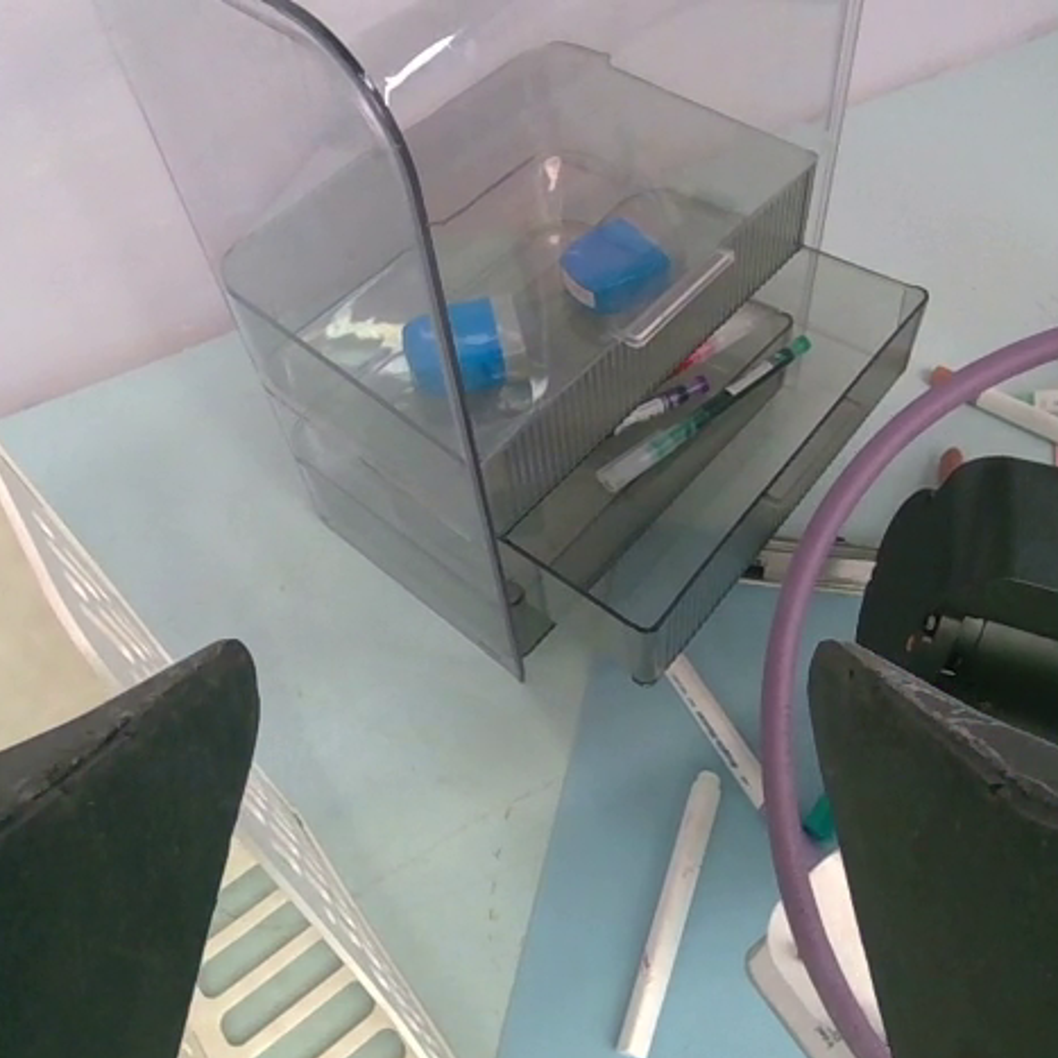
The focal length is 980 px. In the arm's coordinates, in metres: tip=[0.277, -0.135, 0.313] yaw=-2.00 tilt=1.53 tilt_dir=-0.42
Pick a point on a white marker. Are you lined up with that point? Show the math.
White marker: pixel (701, 814)
Where the gripper would land, going straight down: (604, 1041)
Error right in the picture ~ 0.047 m
Error up in the picture ~ 0.089 m
Picture right, in the arm's axes = (cos(yaw), sin(yaw)) = (cos(-2.00), sin(-2.00)) = (-0.416, -0.909)
Picture up, in the arm's axes = (-sin(yaw), cos(yaw)) = (0.909, -0.416)
Move = error right * picture right + error up * picture up = 0.047 * (-0.416, -0.909) + 0.089 * (0.909, -0.416) = (0.061, -0.080) m
Target = tip + move = (0.277, -0.135) + (0.061, -0.080) = (0.338, -0.215) m
Length of the move = sqrt(0.061**2 + (-0.080)**2) = 0.101 m
Lined up (within 0.02 m)? 0.101 >= 0.02, so no
